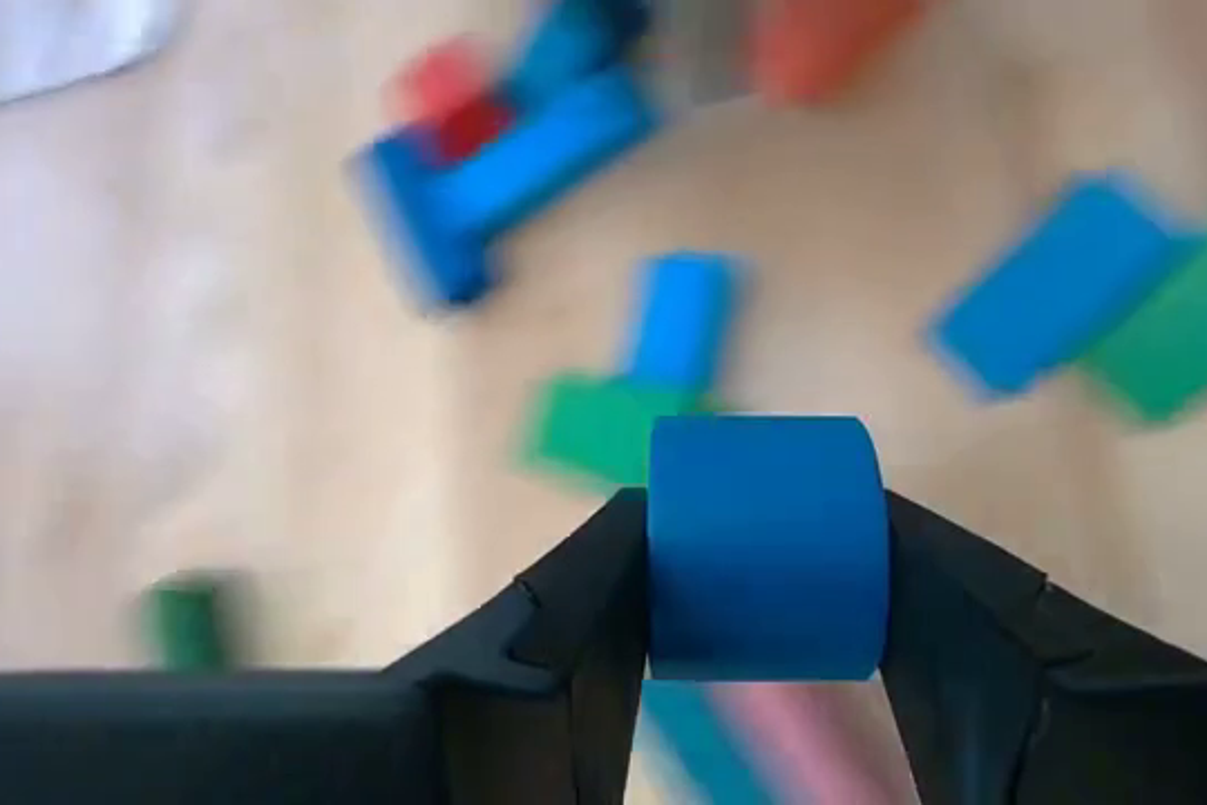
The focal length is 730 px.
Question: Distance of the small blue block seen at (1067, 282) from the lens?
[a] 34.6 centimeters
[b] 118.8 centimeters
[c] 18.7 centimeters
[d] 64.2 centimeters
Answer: c

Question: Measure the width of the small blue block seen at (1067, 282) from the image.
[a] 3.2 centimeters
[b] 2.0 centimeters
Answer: a

